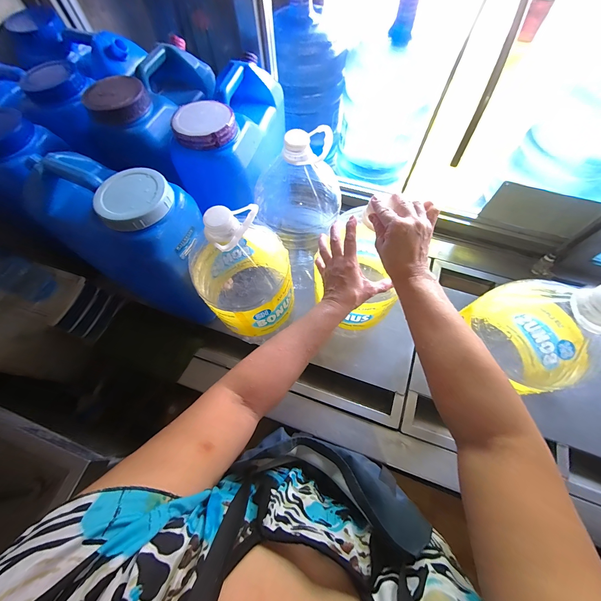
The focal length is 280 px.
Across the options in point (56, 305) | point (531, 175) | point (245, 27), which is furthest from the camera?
point (531, 175)

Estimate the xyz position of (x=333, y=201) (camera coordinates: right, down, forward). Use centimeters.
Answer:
(7.0, -21.0, 59.3)

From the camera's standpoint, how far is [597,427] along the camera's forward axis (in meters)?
0.76

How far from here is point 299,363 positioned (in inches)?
16.05

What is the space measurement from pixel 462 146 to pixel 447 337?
0.21m

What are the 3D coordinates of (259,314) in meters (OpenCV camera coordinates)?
(-0.083, 0.028, 0.572)

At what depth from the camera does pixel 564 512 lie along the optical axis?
208 mm

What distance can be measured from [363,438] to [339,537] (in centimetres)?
52.0

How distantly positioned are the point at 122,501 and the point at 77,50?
3.487 ft

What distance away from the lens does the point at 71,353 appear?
2.909ft

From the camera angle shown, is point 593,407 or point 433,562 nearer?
point 433,562

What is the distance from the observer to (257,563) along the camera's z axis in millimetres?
195

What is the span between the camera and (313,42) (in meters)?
0.73

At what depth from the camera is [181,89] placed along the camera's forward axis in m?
0.69

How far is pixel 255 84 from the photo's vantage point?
2.090 feet

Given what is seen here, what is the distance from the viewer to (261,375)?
0.37m

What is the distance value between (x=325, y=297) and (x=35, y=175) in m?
0.57

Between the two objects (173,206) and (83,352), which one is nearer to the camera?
(173,206)

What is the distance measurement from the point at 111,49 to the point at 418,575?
3.540ft

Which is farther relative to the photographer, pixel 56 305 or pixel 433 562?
pixel 56 305

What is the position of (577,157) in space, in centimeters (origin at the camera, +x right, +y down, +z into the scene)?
(76.9, -39.7, 77.8)

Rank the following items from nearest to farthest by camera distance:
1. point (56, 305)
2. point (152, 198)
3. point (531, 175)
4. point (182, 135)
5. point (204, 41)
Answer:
point (152, 198) < point (182, 135) < point (56, 305) < point (531, 175) < point (204, 41)

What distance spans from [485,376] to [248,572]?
10.45 inches
